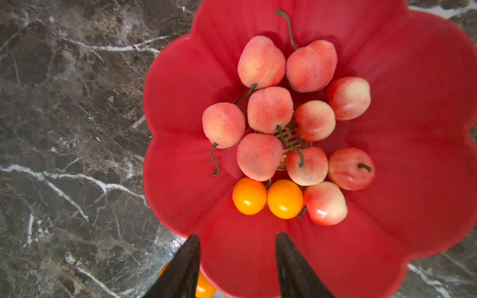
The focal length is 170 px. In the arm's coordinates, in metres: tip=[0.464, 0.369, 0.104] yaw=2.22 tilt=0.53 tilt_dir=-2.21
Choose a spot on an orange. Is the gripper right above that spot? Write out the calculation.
Orange: at (249, 194)
Going straight down, the gripper lands at: (249, 210)
Gap right in the picture ≈ 0.001 m
Gap up in the picture ≈ 0.014 m
Picture right, in the arm's axes = (cos(yaw), sin(yaw)) = (cos(2.22), sin(2.22)) = (-0.605, 0.797)
Picture up, in the arm's axes = (-sin(yaw), cos(yaw)) = (-0.797, -0.605)
Move = gap right × picture right + gap up × picture up = 0.001 × (-0.605, 0.797) + 0.014 × (-0.797, -0.605) = (-0.012, -0.008) m
Target = tip + move = (0.464, 0.369) + (-0.012, -0.008) = (0.452, 0.361) m
Length of the move = √((-0.012)² + (-0.008)²) = 0.014 m
Lined up (within 0.02 m)? 0.014 < 0.02, so yes
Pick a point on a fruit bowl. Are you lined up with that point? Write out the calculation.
Fruit bowl: at (400, 48)
Going straight down, the gripper lands at: (249, 210)
Gap right in the picture ≈ 0.117 m
Gap up in the picture ≈ 0.125 m
Picture right, in the arm's axes = (cos(yaw), sin(yaw)) = (cos(2.22), sin(2.22)) = (-0.605, 0.797)
Picture up, in the arm's axes = (-sin(yaw), cos(yaw)) = (-0.797, -0.605)
Move = gap right × picture right + gap up × picture up = 0.117 × (-0.605, 0.797) + 0.125 × (-0.797, -0.605) = (-0.170, 0.018) m
Target = tip + move = (0.464, 0.369) + (-0.170, 0.018) = (0.294, 0.387) m
Length of the move = √((-0.170)² + 0.018²) = 0.171 m
Lined up (within 0.02 m)? 0.171 ≥ 0.02, so no
